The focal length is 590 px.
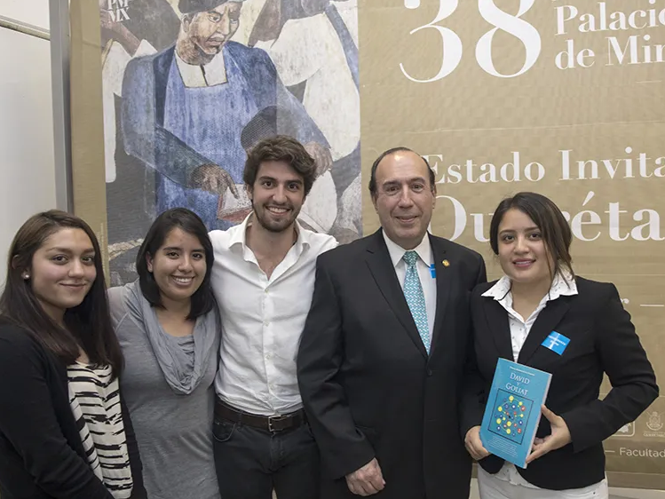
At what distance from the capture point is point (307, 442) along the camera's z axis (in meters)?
2.05

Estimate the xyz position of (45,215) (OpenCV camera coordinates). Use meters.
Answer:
(-0.84, -0.10, 1.77)

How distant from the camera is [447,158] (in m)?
2.71

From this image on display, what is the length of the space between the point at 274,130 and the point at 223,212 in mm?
497

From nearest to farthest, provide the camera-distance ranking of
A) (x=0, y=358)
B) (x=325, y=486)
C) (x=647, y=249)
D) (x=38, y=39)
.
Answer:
1. (x=0, y=358)
2. (x=325, y=486)
3. (x=647, y=249)
4. (x=38, y=39)

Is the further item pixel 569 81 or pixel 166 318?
pixel 569 81

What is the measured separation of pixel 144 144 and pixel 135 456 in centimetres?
177

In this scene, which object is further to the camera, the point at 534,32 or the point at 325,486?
the point at 534,32

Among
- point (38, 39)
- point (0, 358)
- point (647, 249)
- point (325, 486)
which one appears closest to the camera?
point (0, 358)

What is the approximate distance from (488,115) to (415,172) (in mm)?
866

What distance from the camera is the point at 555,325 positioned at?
1698mm

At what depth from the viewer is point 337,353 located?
2000 mm

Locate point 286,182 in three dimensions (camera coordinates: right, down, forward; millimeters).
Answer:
(-165, -242, 2129)

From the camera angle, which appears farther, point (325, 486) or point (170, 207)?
point (170, 207)

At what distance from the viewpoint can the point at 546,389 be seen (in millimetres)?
1584

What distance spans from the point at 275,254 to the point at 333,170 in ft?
2.68

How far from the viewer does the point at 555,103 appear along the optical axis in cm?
256

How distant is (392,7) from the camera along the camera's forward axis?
9.00ft

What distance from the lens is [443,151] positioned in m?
2.71

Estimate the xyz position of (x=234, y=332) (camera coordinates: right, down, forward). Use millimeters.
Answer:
(-348, 298, 2126)

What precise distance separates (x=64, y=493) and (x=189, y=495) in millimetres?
493

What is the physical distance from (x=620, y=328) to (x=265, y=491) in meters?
1.29

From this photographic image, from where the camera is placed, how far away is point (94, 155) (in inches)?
128
